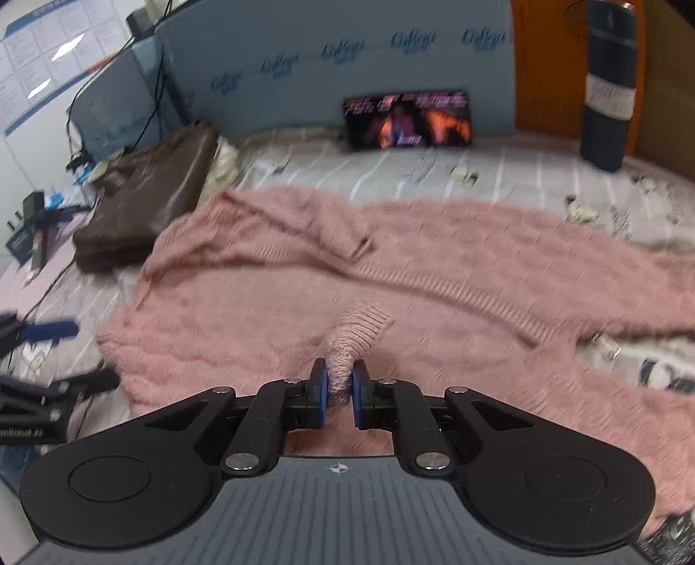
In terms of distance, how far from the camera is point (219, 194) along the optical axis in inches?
12.60

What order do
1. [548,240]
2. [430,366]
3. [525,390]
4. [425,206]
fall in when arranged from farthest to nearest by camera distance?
[425,206] > [548,240] > [430,366] > [525,390]

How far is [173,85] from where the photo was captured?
1.315 feet

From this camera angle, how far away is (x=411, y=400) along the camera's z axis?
8.5 cm

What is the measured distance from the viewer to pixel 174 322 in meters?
0.251

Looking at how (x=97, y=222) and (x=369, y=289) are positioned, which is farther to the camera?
(x=97, y=222)

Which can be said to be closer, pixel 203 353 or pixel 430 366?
pixel 430 366

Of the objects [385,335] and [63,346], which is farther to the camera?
[63,346]

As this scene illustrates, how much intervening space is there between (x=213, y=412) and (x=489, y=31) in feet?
1.412

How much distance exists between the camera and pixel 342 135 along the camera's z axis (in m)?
0.413

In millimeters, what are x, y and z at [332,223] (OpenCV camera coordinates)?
(-3, -55, 266)

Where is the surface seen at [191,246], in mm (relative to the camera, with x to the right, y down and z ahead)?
(-139, -41, 288)

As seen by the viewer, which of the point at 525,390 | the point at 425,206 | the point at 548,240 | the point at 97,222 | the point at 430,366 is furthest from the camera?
the point at 97,222

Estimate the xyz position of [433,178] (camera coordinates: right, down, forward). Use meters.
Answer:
(0.100, -0.114, 0.309)

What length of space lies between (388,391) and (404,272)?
151 mm

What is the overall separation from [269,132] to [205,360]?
0.351 meters

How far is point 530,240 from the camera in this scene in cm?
21.9

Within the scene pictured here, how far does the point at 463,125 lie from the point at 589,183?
0.170 m

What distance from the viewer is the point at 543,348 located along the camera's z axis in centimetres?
16.6

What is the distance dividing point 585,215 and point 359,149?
0.285m

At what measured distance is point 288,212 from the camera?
300mm

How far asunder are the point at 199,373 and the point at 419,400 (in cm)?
16.9

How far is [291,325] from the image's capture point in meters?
0.226
